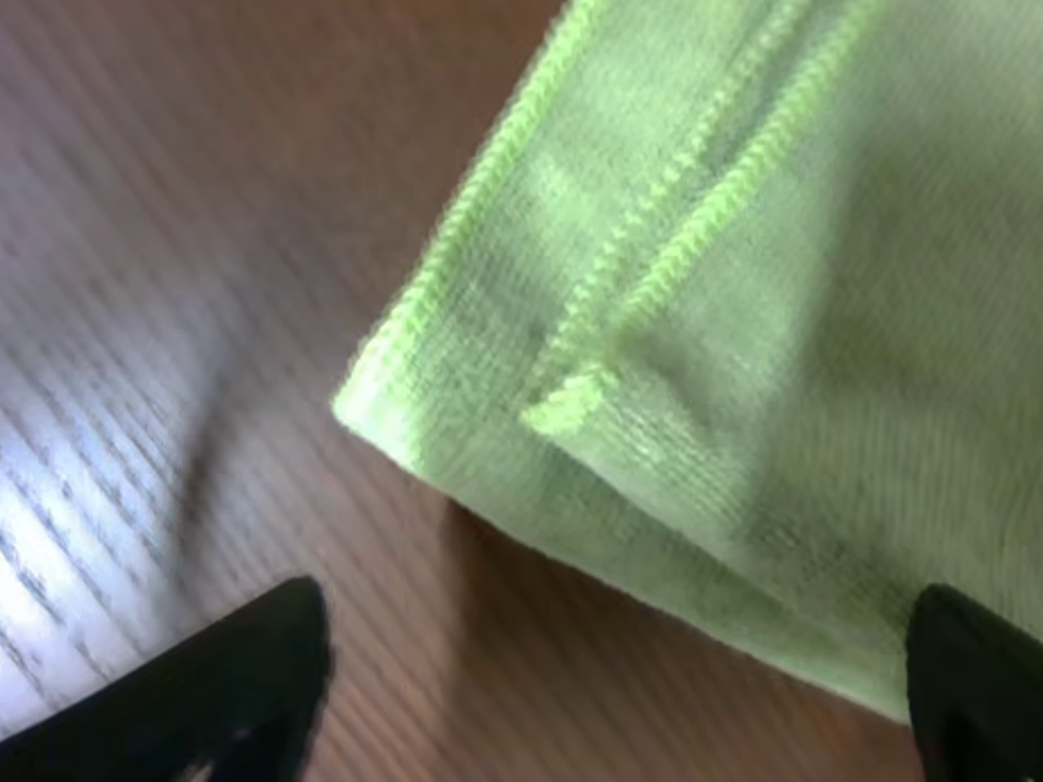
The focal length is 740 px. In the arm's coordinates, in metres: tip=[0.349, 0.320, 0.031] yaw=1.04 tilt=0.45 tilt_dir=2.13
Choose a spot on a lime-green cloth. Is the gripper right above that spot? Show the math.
Lime-green cloth: pixel (862, 327)
Spot straight below the gripper: (569, 564)
Offset right in the image ≈ 0.052 m
Offset up in the image ≈ 0.042 m
Image right, in the arm's axes = (cos(yaw), sin(yaw)) = (cos(1.04), sin(1.04)) = (0.506, 0.862)
Image up, in the arm's axes = (-sin(yaw), cos(yaw)) = (-0.862, 0.506)
Move = offset right · image right + offset up · image up = 0.052 · (0.506, 0.862) + 0.042 · (-0.862, 0.506) = (-0.010, 0.066) m
Target = tip + move = (0.349, 0.320) + (-0.010, 0.066) = (0.339, 0.386) m
Distance to move = √((-0.010)² + 0.066²) = 0.067 m
Lined up (within 0.02 m)? 0.067 ≥ 0.02, so no
